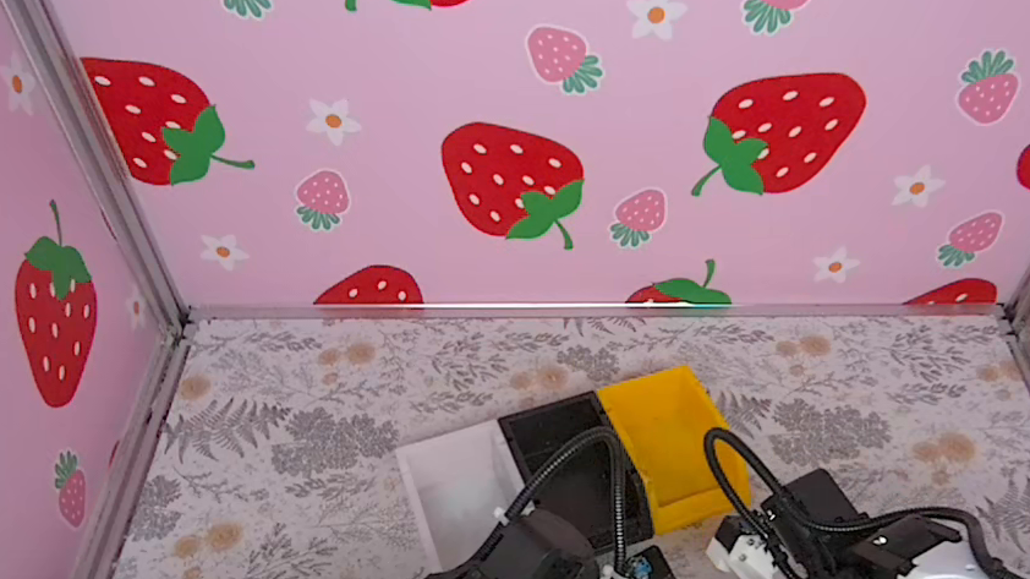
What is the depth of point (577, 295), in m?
1.258
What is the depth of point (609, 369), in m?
1.172
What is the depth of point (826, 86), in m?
1.039
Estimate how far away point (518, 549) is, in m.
0.638
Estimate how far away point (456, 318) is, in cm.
123.1
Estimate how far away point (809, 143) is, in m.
1.073
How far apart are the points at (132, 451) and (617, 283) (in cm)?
67.6
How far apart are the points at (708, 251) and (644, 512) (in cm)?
41.1
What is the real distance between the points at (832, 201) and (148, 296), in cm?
91.5
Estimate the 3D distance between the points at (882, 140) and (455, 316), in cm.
59.0
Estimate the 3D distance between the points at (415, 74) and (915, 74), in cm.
56.5
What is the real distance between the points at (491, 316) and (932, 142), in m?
0.600
